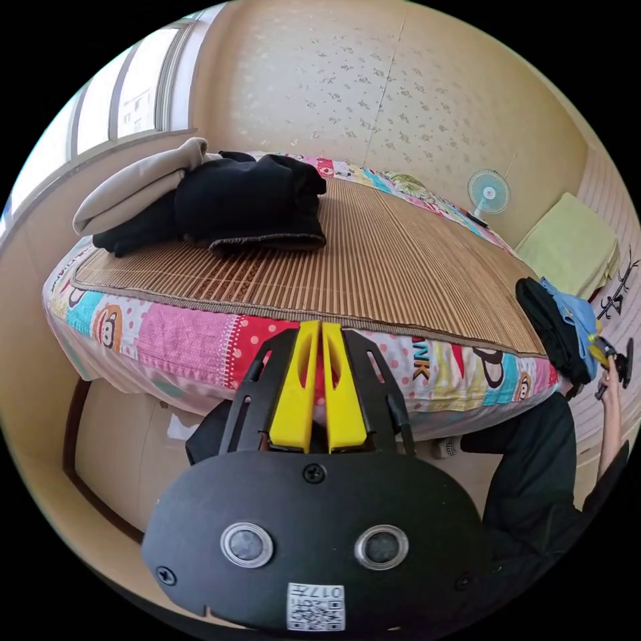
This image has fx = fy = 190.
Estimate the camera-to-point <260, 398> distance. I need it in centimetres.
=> 7.4
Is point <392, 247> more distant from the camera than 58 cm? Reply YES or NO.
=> NO.
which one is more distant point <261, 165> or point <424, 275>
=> point <424, 275>
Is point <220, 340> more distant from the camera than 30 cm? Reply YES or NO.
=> NO.
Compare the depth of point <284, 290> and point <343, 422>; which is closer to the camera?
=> point <343, 422>
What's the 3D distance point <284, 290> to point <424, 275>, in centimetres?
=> 26.5
